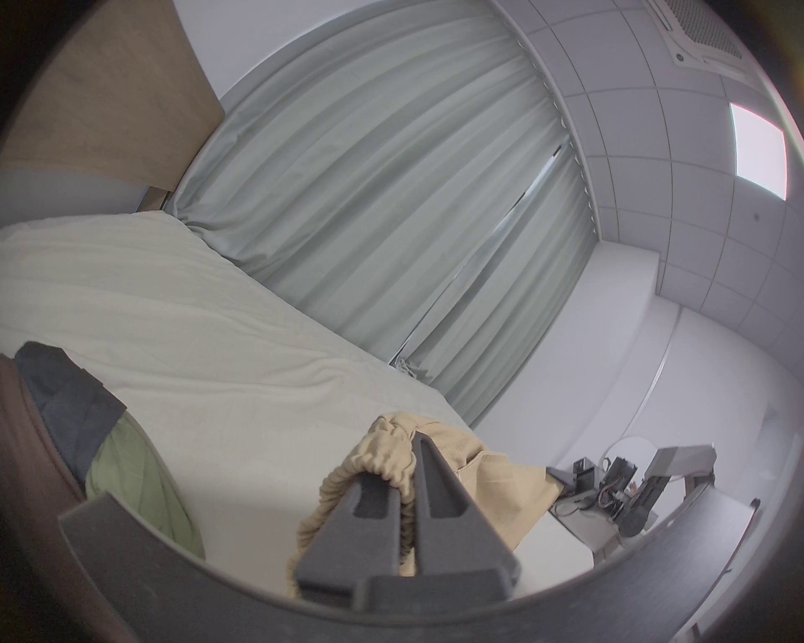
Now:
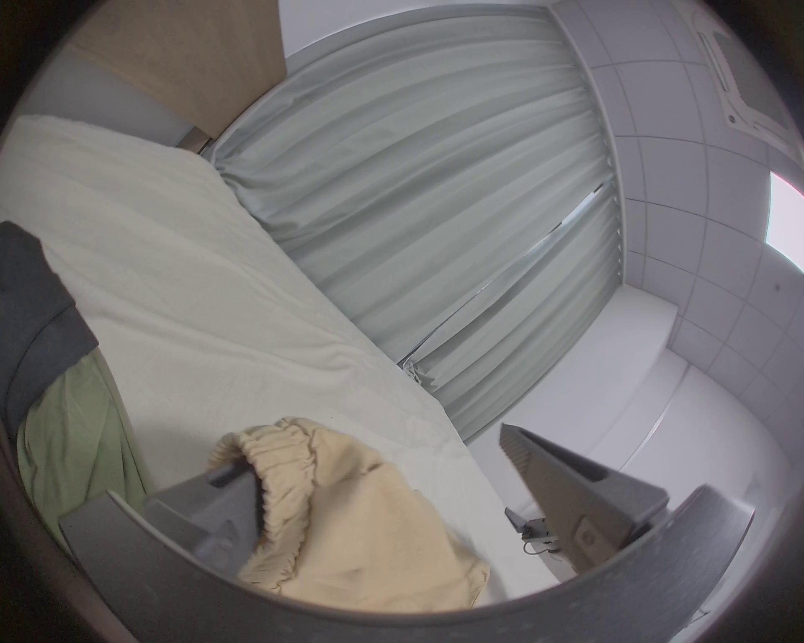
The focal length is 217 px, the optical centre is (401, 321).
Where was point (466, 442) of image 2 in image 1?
[475, 423]
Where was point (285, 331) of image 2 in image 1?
[268, 360]
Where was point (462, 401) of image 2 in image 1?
[461, 386]
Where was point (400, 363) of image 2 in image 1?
[392, 362]
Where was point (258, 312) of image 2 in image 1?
[241, 349]
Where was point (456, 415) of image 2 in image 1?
[457, 401]
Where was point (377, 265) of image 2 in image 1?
[348, 276]
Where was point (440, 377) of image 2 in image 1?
[433, 367]
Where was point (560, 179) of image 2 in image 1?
[514, 153]
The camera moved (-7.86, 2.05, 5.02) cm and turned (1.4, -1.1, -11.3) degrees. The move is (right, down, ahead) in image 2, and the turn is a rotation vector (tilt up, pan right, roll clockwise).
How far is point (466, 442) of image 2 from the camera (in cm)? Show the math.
Match in image 1: (475, 423)
Lens distortion: too large to triangulate
Depth by eye: about 193.6 cm
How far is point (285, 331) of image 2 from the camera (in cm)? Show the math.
Match in image 1: (268, 360)
Lens distortion: too large to triangulate
Depth by eye: about 41.4 cm
